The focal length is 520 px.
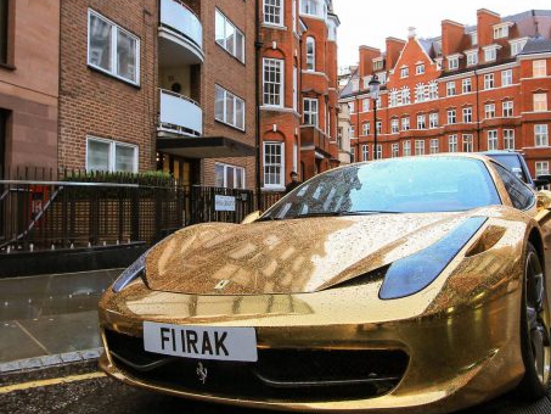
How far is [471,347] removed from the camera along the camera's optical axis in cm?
196

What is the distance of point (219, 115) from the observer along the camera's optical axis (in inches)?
771

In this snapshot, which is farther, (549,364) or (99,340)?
(99,340)

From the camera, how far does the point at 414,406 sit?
1.85 m

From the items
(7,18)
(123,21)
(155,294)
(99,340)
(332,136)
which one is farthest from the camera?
(332,136)

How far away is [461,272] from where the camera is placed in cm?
205

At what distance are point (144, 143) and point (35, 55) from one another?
4.05 meters

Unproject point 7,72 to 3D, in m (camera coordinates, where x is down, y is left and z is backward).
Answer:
(-2.53, 5.04, -9.92)

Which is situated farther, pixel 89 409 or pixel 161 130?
pixel 161 130

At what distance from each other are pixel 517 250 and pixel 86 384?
2.57 metres

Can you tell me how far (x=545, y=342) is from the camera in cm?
275

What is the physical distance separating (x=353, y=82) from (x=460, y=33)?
18.8 meters

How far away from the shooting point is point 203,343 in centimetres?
203

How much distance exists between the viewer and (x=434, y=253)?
217 centimetres

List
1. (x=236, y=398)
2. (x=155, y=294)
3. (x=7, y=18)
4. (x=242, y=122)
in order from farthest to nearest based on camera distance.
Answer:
(x=242, y=122)
(x=7, y=18)
(x=155, y=294)
(x=236, y=398)

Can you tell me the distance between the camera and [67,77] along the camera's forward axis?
11435mm

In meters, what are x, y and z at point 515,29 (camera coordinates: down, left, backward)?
(-20.52, -27.79, -59.64)

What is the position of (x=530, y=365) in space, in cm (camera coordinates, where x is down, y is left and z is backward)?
(73, -117, -237)

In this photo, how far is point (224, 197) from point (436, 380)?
10321 mm

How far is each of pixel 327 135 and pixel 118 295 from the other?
1269 inches

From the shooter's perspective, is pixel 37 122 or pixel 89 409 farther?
pixel 37 122

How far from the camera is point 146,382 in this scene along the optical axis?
2281mm

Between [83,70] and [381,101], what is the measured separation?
6516 centimetres
